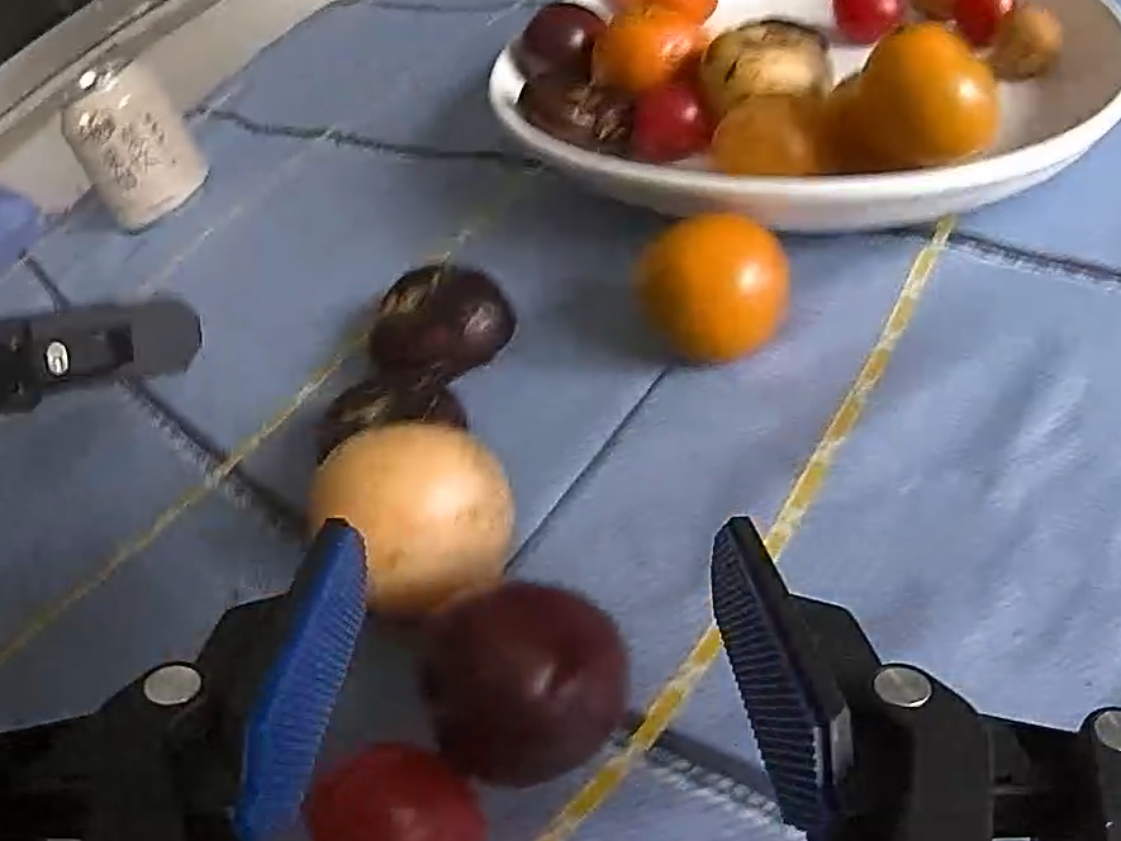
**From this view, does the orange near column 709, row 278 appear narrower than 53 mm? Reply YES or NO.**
YES

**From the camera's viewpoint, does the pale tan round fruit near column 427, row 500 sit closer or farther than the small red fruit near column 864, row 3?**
closer

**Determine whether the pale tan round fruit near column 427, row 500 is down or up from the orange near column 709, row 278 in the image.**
down

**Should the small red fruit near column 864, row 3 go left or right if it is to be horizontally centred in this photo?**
left

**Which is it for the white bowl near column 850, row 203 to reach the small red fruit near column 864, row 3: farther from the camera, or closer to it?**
farther

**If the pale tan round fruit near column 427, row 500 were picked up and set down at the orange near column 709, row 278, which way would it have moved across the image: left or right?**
right

